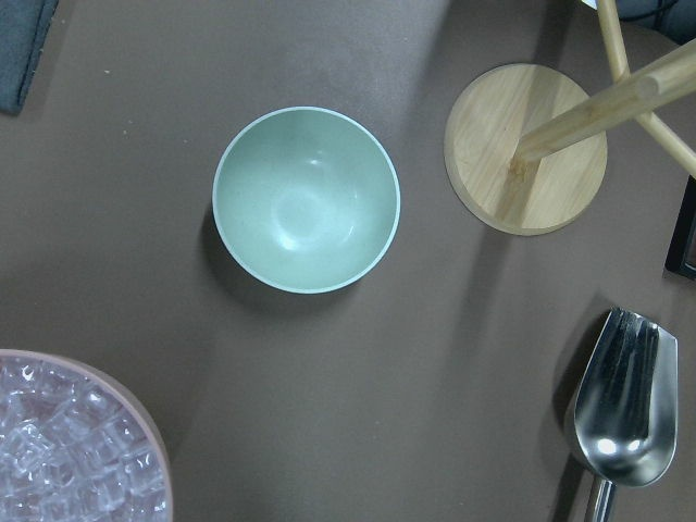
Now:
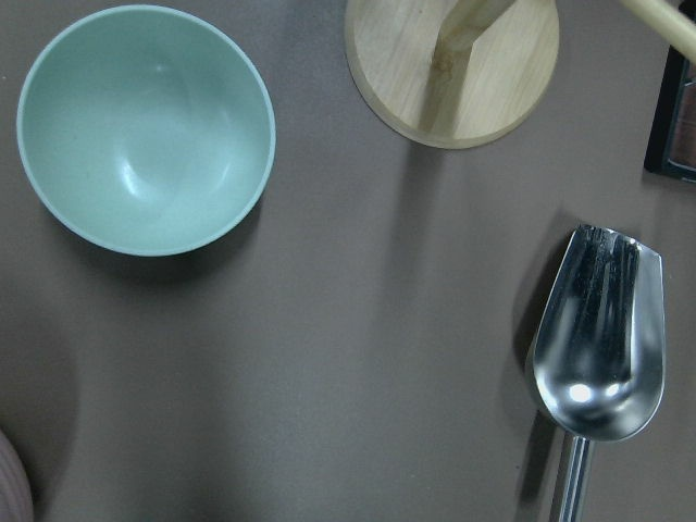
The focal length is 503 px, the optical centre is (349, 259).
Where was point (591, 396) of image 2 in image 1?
[615, 450]
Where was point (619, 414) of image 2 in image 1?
[638, 466]
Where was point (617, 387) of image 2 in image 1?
[637, 444]
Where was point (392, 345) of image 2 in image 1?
[455, 388]
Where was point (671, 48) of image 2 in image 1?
[690, 178]
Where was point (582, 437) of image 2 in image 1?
[609, 481]
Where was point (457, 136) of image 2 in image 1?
[523, 226]
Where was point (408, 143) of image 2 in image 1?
[484, 226]
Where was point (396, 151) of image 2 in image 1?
[474, 232]
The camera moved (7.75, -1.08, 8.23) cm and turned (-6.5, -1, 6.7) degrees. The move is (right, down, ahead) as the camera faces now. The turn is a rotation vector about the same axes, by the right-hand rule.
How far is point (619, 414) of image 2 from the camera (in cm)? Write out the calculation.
Match in image 1: (638, 466)
Lens distortion: small
Corrected for the turn = (638, 466) rotated by (6.5, 1, -6.7) degrees = (658, 370)
Shift in y = 370 - 414 = -44 px
Pixels from centre = 370 - 259 = 111 px
Depth = (focal length * move down - pixels from centre * move ahead) / shift = (503 * (-1.08) - 111 * 8.23) / (-44) = (-543.24 - 913.53) / (-44) = -1456.77 / (-44) = 33.1 cm
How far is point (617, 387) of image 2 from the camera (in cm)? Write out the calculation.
Match in image 1: (637, 444)
Lens distortion: small
Corrected for the turn = (637, 444) rotated by (6.5, 1, -6.7) degrees = (656, 349)
Shift in x = 656 - 617 = 39 px
Pixels from centre = 656 - 349 = 307 px
Depth = (focal length * move right - pixels from centre * move ahead) / shift = (503 * 7.75 - 307 * 8.23) / 39 = (3898.25 - 2526.61) / 39 = 1371.64 / 39 = 35.2 cm
